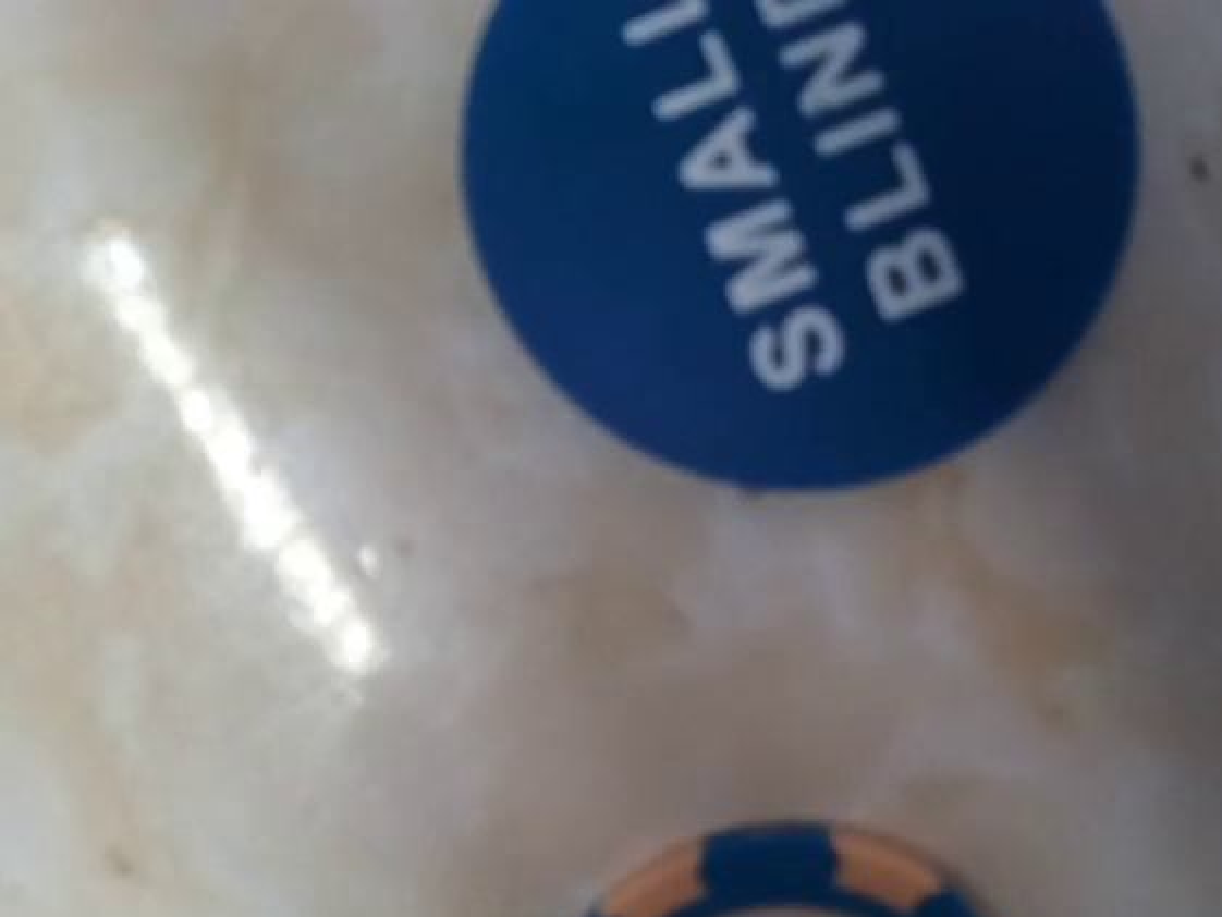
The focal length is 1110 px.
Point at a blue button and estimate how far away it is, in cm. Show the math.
Position in the image: (800, 238)
Edge pixels: (478, 243), (1125, 243)
Span in pixels = 1125 - 478 = 647 px
Physical span ≈ 4.7 cm
Distance from the camera = focal length * physical span / span in pixels = 1110 * 4.7 / 647 = 8.1 cm
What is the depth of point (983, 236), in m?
0.077
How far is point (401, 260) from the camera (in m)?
0.080
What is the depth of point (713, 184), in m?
0.076
